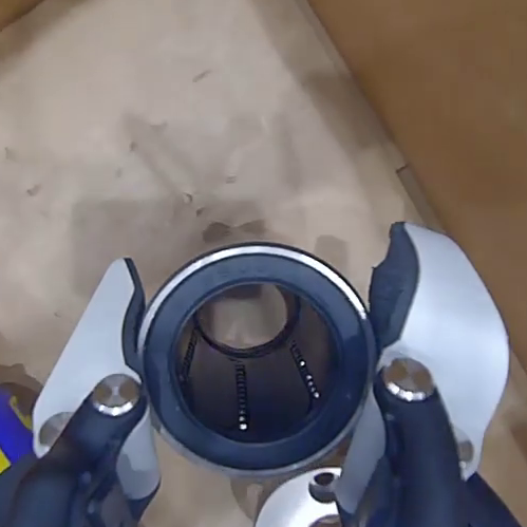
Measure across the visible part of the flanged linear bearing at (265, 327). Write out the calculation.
Real span ≈ 4.7 cm
Opposite edges: (213, 465), (296, 250)
Span in the image = √((296 - 213)² + (465 - 250)²) = 230 px
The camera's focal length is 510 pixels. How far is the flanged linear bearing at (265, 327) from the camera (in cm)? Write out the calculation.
Depth = focal length · real span / span in the image = 510 · 4.7 / 230 = 10.4 cm
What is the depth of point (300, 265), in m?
0.10
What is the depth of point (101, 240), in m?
0.18
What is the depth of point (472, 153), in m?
0.12
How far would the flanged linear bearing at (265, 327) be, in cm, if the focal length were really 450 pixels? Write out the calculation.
Depth = focal length · real span / span in the image = 450 · 4.7 / 230 = 9.2 cm
